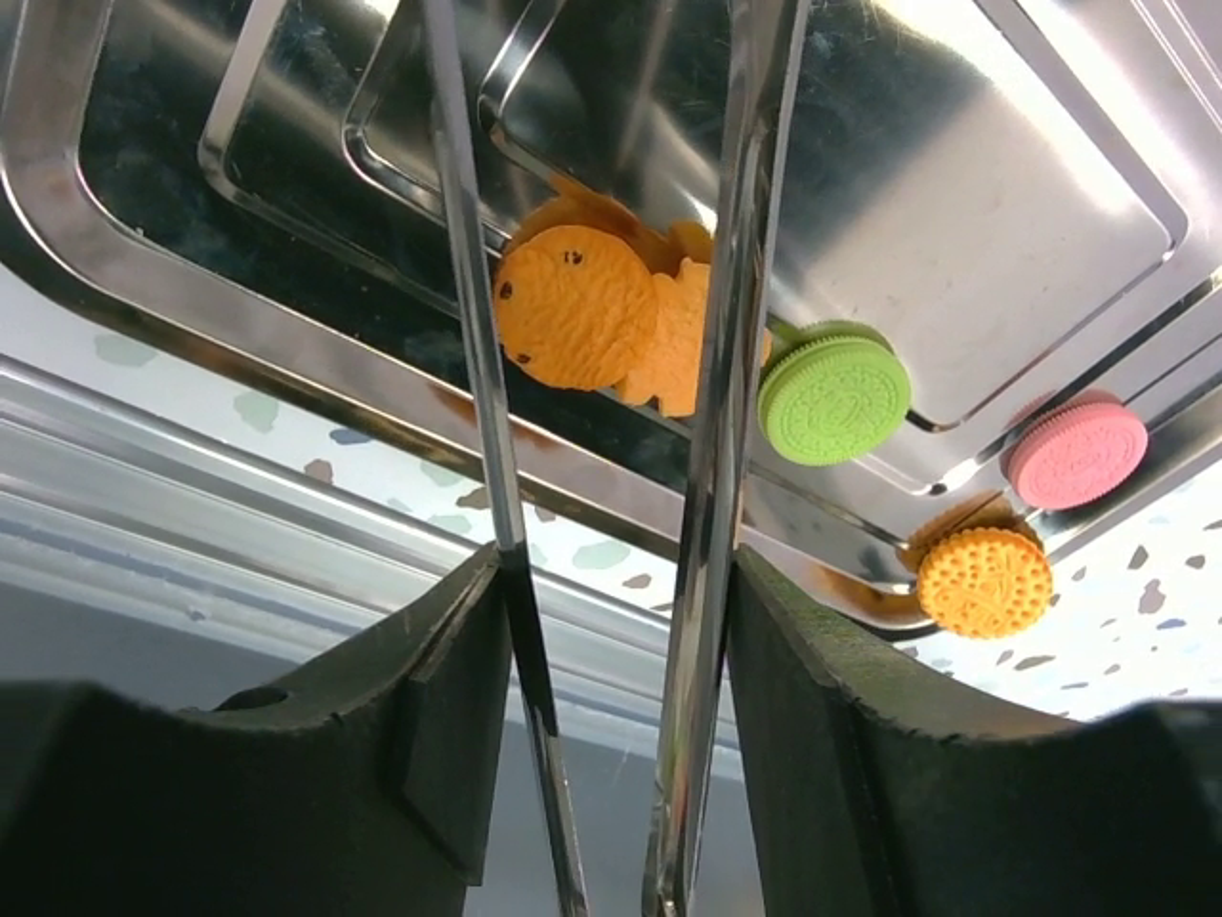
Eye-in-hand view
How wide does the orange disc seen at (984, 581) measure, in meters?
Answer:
Something like 0.048 m.
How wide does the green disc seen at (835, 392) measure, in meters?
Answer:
Something like 0.042 m.
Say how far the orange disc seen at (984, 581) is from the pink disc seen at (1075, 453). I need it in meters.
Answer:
I get 0.059 m.
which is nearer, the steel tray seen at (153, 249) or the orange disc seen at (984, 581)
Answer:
It's the steel tray.
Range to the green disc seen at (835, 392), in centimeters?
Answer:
I'd say 21.8 cm.
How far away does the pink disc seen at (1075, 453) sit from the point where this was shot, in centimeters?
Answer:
The depth is 25.1 cm.
